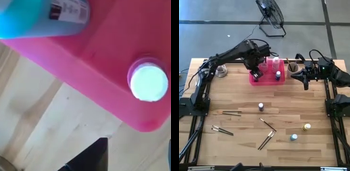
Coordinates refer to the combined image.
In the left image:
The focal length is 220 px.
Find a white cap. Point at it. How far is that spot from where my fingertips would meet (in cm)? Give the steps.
Where the fingertips would meet: at (139, 152), depth ≈ 11.0 cm
White cap: at (148, 82), depth ≈ 15.6 cm
Forward = object depth - fingertip depth = 15.6 - 11.0 = 4.6 cm
Right of the fingertips ≈ 1.1 cm
Down from the fingertips ≈ -4.2 cm
Straight-line distance = sqrt(forward^2 + right^2 + down^2) = sqrt(4.6^2 + 1.1^2 + (-4.2)^2) = 6.3 cm
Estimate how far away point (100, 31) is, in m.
0.242
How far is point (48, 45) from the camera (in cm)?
22.9
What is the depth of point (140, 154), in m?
0.291
